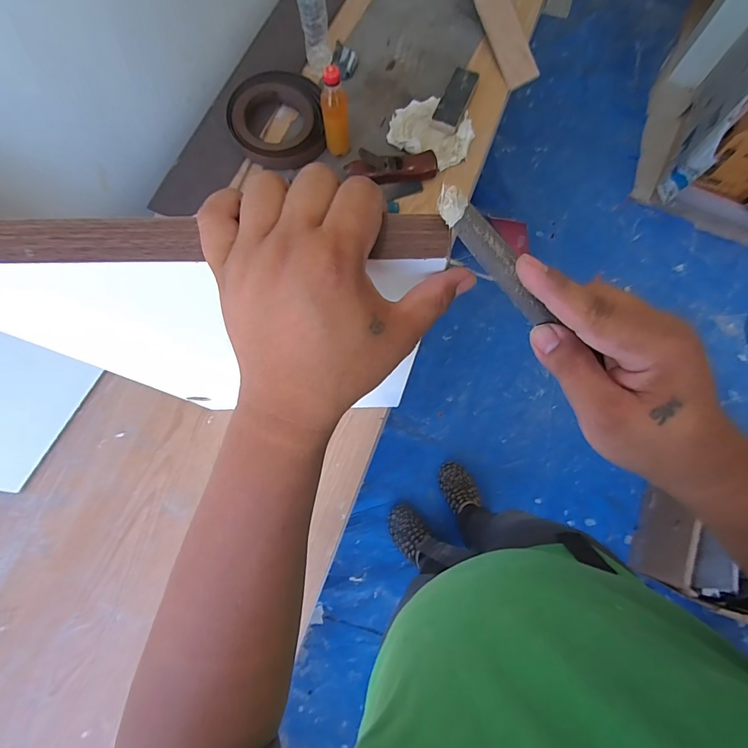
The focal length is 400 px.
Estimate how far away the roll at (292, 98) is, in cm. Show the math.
Endpoints: (225, 118), (322, 118)
Real span: about 20.9 cm
Span in the image = 322 - 225 = 97 px
Distance = focal length * real span / span in the image = 400 * 20.9 / 97 = 86.2 cm
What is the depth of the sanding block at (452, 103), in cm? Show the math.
Endpoints: (469, 70), (442, 129)
Real span: about 14.5 cm
Span in the image = sqrt((469 - 442)^2 + (129 - 70)^2) = 65 px
Distance = focal length * real span / span in the image = 400 * 14.5 / 65 = 89.2 cm
